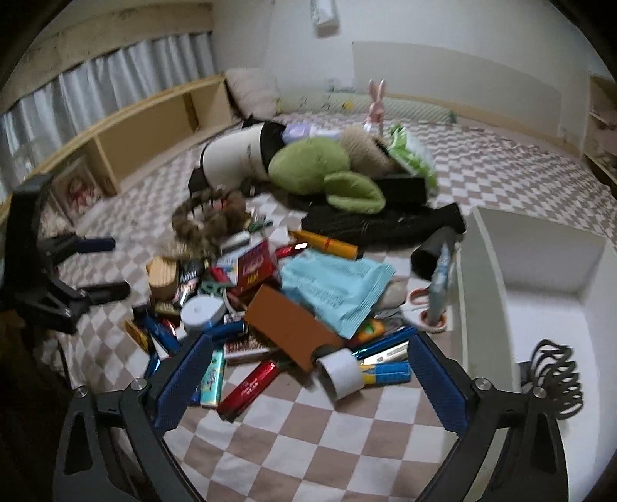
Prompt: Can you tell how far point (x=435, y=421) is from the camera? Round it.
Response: 17 cm.

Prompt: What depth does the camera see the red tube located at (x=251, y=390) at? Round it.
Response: 21 cm.

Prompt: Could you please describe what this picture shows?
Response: Gripper fingers with blue pads face a pile of assorted small items on a checkered bed, with a white bin on the right and another dark robotic arm on the left.

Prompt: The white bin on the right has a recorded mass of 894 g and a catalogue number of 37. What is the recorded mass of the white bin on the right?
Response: 894 g

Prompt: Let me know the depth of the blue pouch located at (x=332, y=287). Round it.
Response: 26 cm.

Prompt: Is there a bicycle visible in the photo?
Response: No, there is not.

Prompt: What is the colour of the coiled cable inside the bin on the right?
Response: The coiled cable is black.

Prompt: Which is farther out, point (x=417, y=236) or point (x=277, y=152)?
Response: Point (x=277, y=152).

